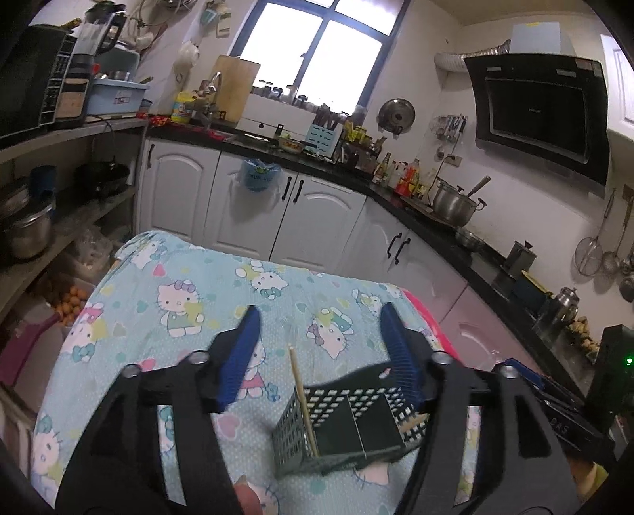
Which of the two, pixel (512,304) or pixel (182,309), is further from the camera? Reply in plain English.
Of pixel (512,304) and pixel (182,309), the camera is farther from pixel (512,304).
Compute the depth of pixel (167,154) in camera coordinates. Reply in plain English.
The distance between the lens and pixel (167,154) is 0.986 meters.
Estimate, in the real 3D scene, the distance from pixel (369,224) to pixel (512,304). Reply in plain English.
distance from pixel (369,224) to pixel (512,304) is roughly 0.876 meters
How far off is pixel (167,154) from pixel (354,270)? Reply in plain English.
The real-world distance between pixel (354,270) and pixel (167,154) is approximately 1.173 meters.
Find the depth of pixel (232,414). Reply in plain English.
Along the camera's viewing axis, pixel (232,414) is 0.244 meters out.
